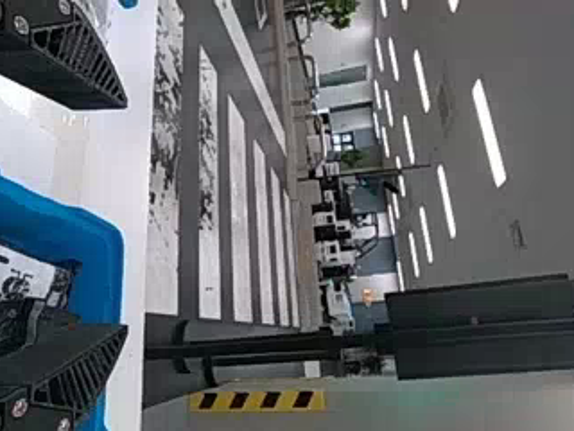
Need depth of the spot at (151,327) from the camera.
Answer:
I'd estimate 199.1cm.
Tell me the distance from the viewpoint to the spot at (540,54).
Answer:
It's about 321.4cm away.
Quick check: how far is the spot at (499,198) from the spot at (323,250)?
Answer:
Straight line: 568.2cm.
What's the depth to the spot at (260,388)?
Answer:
Close to 239.7cm.
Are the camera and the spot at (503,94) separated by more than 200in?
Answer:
no
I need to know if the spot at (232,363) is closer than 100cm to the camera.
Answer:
no
